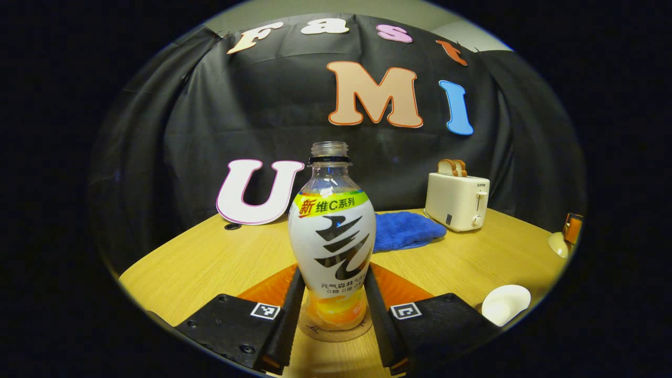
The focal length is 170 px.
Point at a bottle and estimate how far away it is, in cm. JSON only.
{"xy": [332, 216], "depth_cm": 8.8}
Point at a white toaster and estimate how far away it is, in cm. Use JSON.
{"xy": [455, 205], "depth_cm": 35.4}
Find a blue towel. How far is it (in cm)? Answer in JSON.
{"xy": [407, 230], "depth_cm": 34.9}
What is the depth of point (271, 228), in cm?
45.8
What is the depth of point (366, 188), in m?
0.63
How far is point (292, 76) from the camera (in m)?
0.55
